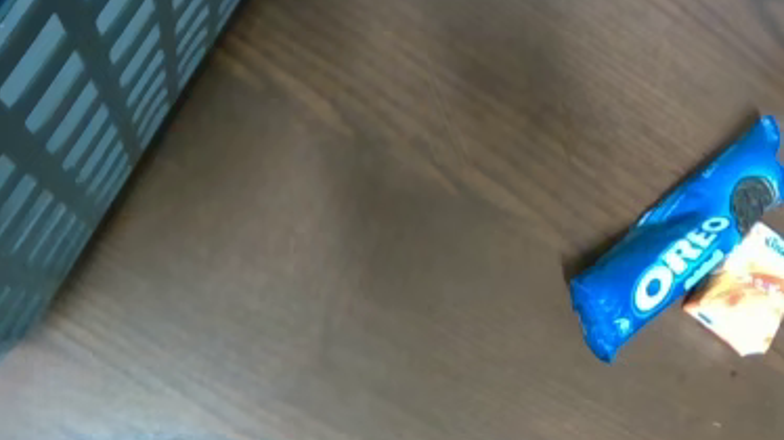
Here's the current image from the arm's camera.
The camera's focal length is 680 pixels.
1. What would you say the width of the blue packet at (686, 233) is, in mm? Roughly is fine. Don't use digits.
Fifty-four millimetres.
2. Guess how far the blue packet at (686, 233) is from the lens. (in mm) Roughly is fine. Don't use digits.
Four hundred twelve millimetres.
